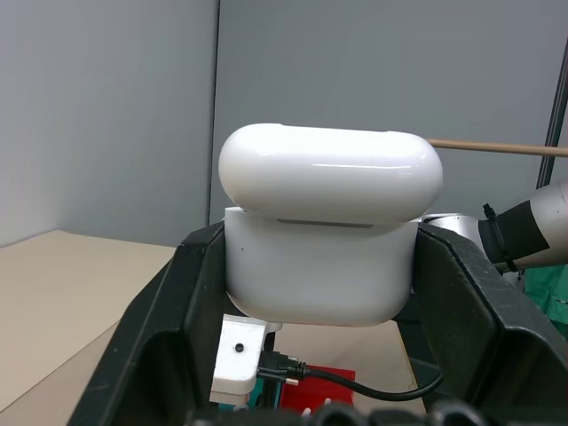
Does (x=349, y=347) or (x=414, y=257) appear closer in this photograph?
(x=414, y=257)

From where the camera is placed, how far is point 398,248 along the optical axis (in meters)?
0.086

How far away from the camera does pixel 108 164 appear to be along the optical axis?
873mm

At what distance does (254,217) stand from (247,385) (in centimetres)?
18.4

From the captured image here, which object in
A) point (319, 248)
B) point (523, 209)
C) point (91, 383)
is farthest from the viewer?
point (523, 209)

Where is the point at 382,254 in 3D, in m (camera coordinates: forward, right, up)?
(0.086, 0.024, -0.010)

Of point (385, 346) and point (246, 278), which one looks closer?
point (246, 278)

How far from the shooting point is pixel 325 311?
0.089 m

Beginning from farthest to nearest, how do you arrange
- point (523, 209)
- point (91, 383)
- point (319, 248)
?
point (523, 209)
point (319, 248)
point (91, 383)

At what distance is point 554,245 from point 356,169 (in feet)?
0.960

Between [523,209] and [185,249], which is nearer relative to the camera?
[185,249]

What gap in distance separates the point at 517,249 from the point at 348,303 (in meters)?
0.275

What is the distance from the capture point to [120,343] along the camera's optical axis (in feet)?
0.199

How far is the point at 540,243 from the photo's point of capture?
0.935ft

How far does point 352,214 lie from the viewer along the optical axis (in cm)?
7.8

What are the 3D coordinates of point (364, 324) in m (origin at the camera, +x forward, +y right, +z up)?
(0.091, 0.021, -0.029)

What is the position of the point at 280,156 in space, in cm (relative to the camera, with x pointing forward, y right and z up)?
(7.4, -0.1, 1.2)

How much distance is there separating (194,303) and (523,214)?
32.0cm

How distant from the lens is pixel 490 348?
60 mm

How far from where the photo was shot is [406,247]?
0.285ft

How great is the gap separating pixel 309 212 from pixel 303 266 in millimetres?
16

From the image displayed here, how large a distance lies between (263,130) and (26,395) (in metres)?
0.365

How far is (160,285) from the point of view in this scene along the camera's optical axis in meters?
0.067
